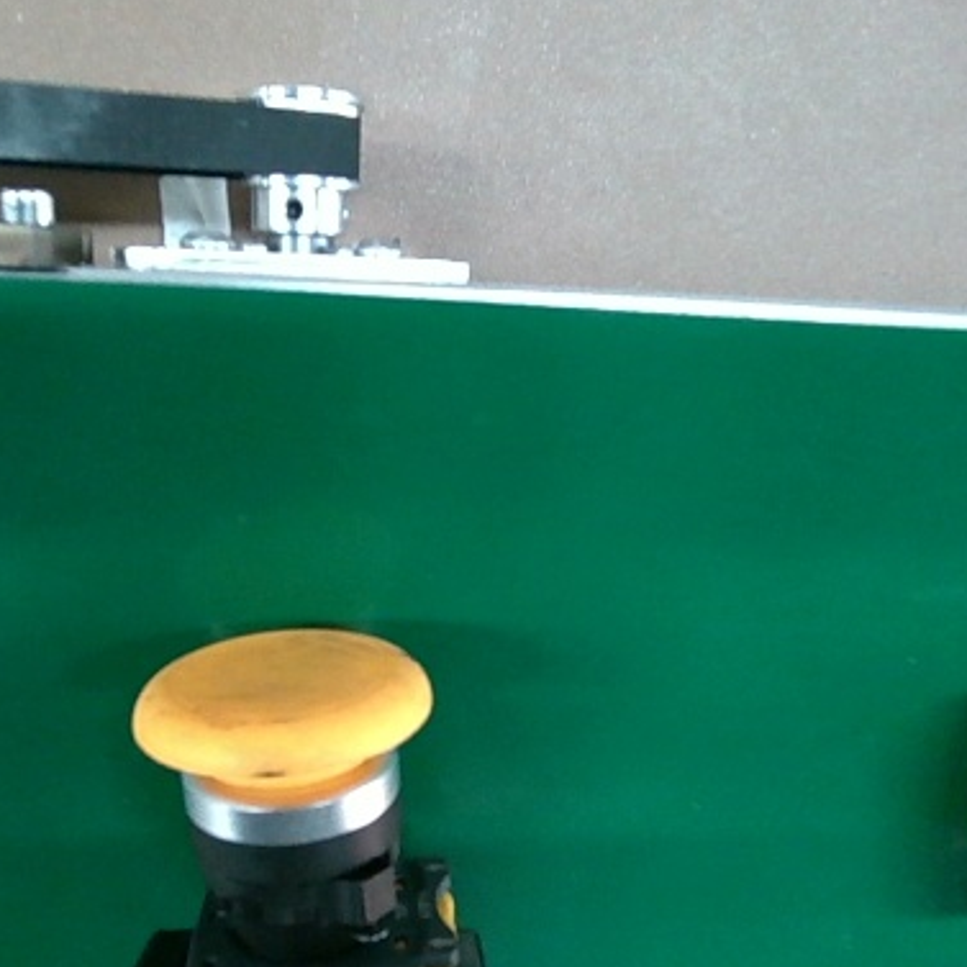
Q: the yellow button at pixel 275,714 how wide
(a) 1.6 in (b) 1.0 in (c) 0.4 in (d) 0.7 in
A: a
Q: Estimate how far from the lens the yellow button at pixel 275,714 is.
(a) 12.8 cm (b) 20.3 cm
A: a
